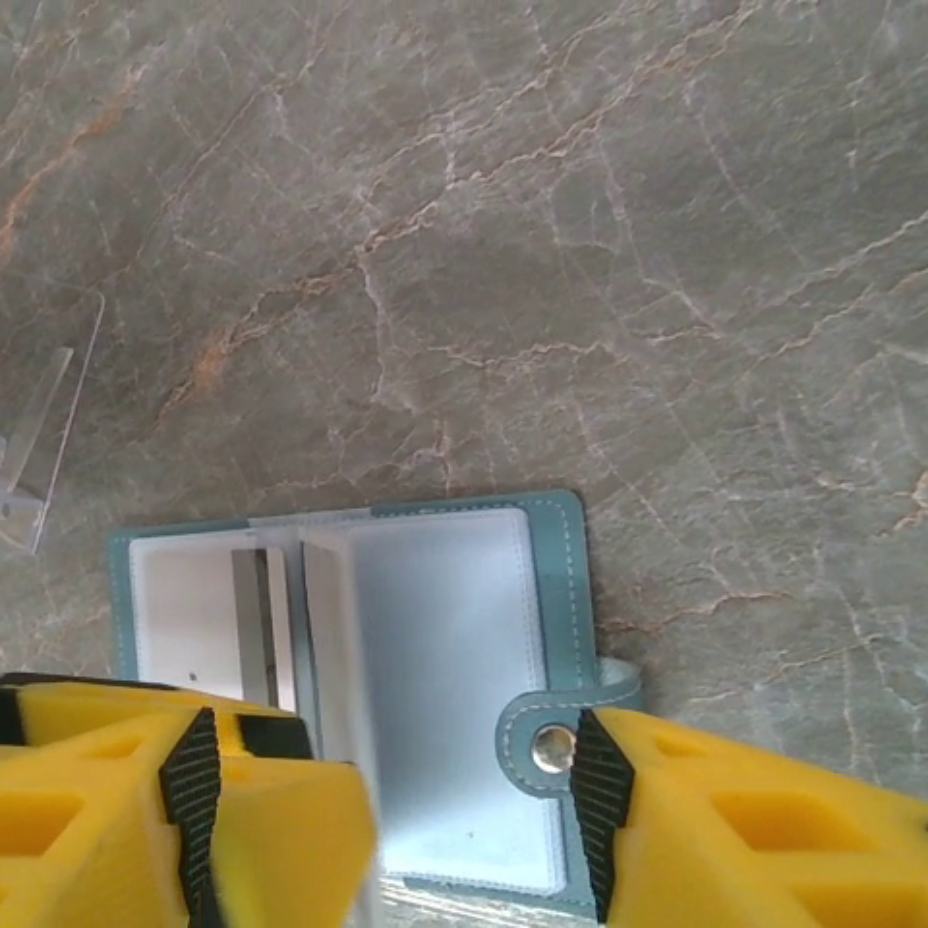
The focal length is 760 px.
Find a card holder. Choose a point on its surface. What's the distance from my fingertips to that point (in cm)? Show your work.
Where the fingertips would meet: pixel (395, 741), depth ≈ 9.3 cm
Card holder: pixel (420, 629), depth ≈ 19.9 cm
Ahead = object depth - fingertip depth = 19.9 - 9.3 = 10.6 cm
Right of the fingertips ≈ 0.7 cm
Down from the fingertips ≈ 1.0 cm
Straight-line distance = sqrt(ahead^2 + right^2 + down^2) = sqrt(10.6^2 + 0.7^2 + 1.0^2) = 10.7 cm
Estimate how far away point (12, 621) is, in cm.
28.6
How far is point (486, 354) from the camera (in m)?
0.199
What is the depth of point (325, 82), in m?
0.221
